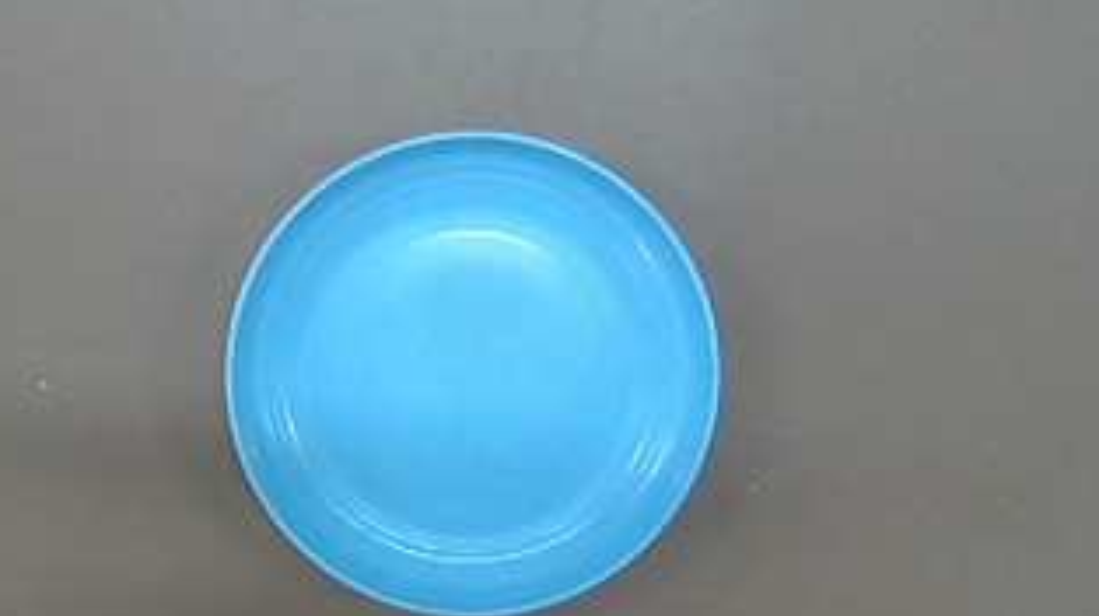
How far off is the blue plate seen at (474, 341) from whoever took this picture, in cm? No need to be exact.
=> 56
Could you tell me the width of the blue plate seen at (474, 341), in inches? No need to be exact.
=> 8
